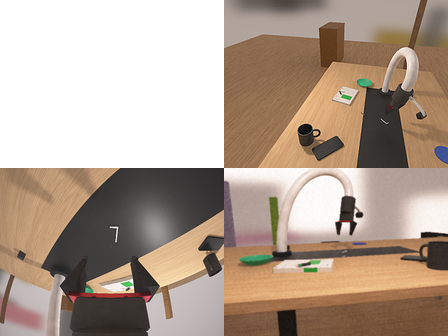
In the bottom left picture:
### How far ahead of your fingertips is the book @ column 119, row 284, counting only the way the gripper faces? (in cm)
Roughly 14 centimeters ahead of the tips.

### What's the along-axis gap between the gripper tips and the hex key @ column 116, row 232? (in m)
The hex key @ column 116, row 232: 0.08 meters.

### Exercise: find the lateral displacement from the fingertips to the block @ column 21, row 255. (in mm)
321 millimeters left to line up with the block @ column 21, row 255.

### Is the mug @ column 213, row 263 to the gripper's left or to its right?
I'd say right.

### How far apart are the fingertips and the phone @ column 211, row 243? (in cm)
About 36 centimeters from the phone @ column 211, row 243.

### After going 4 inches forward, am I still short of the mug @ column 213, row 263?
no

